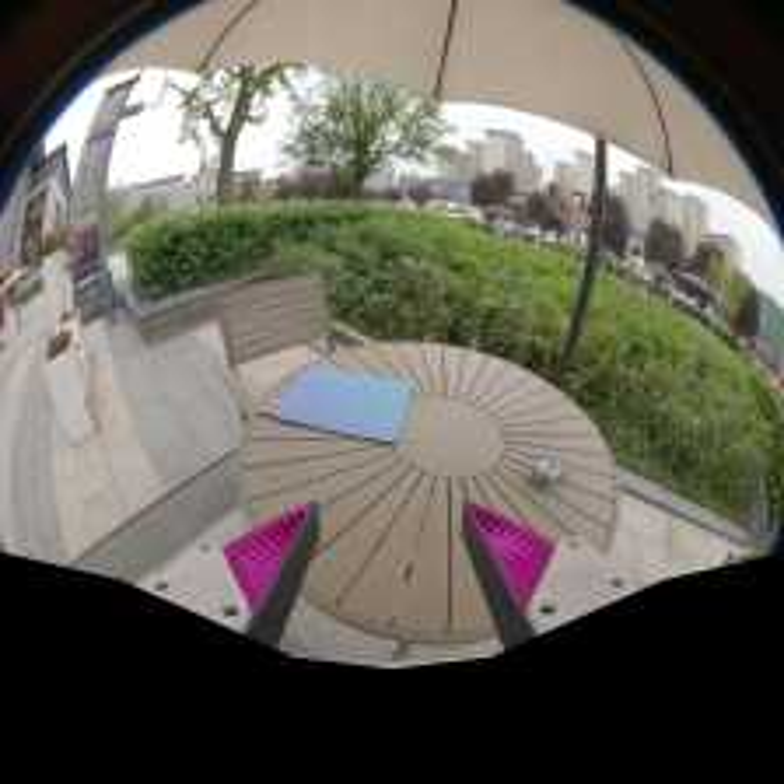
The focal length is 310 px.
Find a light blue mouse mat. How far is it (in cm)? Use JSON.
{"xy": [348, 407], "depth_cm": 64.2}
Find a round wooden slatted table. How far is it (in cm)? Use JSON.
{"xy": [414, 491], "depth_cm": 48.0}
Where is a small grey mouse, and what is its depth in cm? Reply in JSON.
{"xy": [547, 470], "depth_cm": 50.2}
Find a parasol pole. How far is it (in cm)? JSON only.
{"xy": [593, 246], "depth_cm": 84.1}
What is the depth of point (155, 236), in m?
1.99
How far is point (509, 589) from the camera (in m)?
0.08
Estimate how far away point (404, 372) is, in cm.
78.8
